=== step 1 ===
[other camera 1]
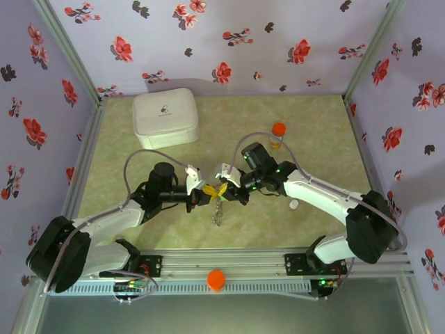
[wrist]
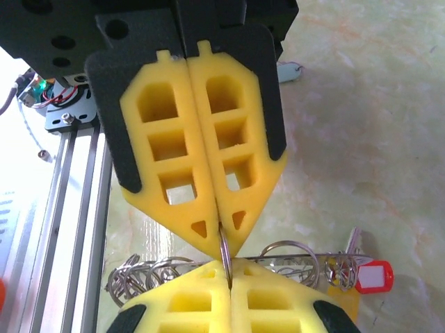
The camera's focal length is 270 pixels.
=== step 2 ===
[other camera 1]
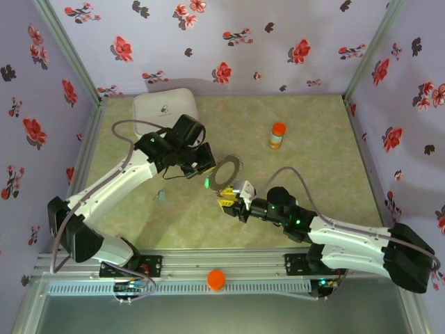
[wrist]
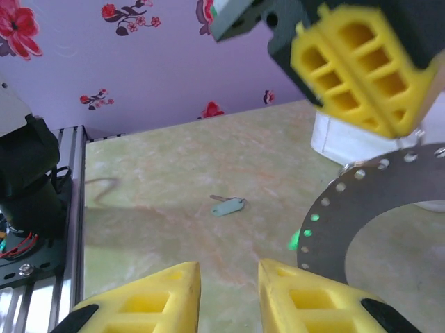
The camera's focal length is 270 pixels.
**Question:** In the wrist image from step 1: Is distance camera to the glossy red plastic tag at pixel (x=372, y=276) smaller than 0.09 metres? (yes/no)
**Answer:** no

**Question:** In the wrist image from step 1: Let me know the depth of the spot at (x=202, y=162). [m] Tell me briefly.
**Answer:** Somewhere near 0.078 metres.

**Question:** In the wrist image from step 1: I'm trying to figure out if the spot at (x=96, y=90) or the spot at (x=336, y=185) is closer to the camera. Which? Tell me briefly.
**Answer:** The spot at (x=96, y=90) is the nearer one.

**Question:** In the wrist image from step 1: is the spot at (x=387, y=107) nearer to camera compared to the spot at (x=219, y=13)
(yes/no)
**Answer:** no

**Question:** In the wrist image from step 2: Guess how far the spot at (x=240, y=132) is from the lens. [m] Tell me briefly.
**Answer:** I'd estimate 0.585 metres.

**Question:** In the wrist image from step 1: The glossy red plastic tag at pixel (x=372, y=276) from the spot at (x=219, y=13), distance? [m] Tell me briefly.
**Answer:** It's about 0.197 metres.

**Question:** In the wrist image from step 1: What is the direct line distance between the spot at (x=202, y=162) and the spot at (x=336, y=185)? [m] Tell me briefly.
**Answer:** Looks like 0.194 metres.

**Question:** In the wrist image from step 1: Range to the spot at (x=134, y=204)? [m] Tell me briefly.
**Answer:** It's 0.077 metres away.

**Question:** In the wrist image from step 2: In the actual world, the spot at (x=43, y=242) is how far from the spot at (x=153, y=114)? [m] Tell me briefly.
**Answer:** Looks like 0.422 metres.

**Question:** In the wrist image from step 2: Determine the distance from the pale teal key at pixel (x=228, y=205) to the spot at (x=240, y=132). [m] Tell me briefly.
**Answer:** Estimated: 0.234 metres.

